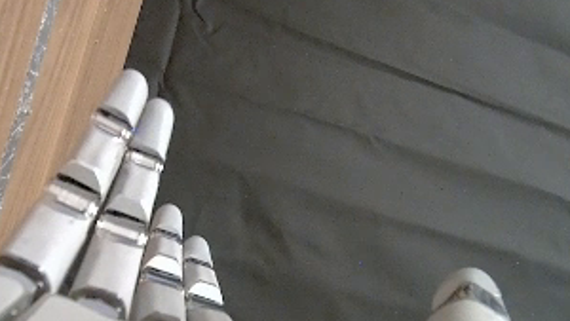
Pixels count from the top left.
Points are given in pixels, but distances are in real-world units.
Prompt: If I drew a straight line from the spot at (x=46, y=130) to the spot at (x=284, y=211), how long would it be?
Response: about 30.4 centimetres

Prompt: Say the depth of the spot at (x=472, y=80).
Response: about 61.1 centimetres

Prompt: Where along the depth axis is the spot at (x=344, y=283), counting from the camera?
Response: about 54.0 centimetres

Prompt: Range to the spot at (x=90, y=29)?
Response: about 35.4 centimetres

